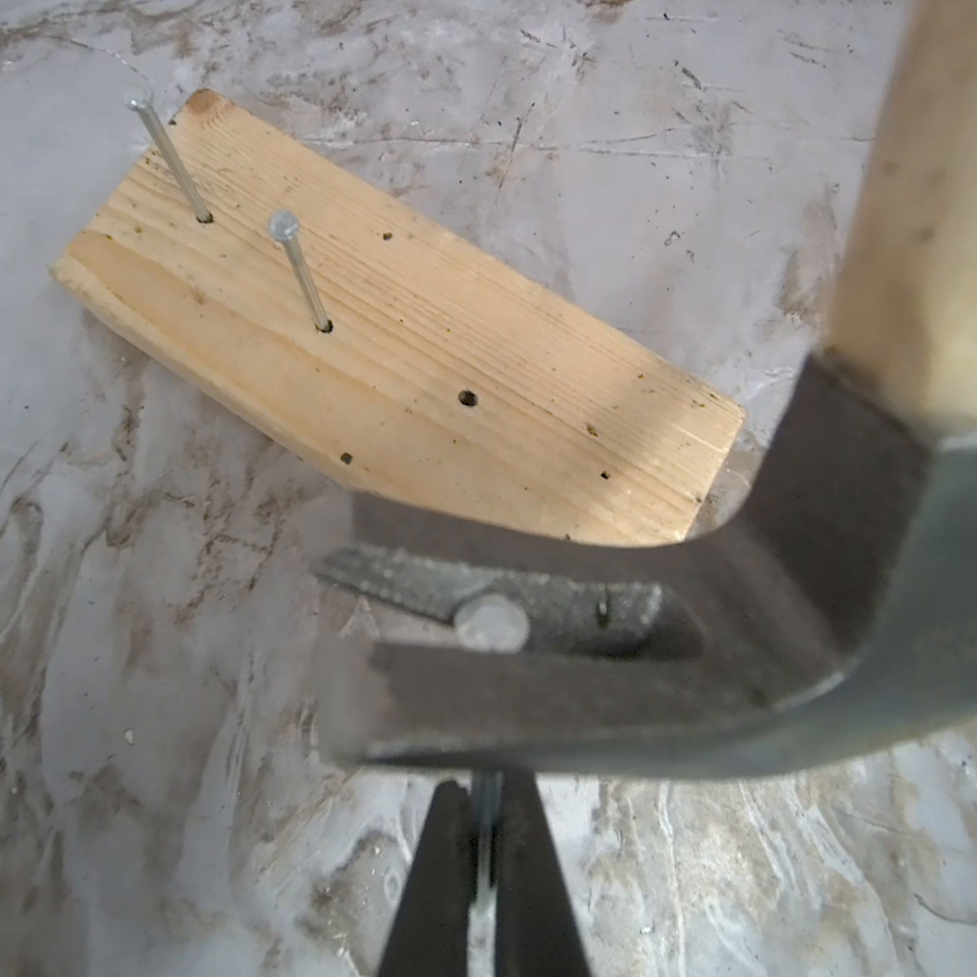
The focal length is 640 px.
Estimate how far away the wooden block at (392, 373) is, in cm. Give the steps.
Actual size ≈ 7.8 cm
Opposite edges: (331, 477), (470, 243)
Apparent size = √((470 − 331)² + (477 − 243)²) = 272 px
Depth = focal length × actual size ÷ apparent size = 640 × 7.8 ÷ 272 = 18.4 cm
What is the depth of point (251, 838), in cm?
19.1
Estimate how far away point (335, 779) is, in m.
0.195
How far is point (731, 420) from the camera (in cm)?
18.3
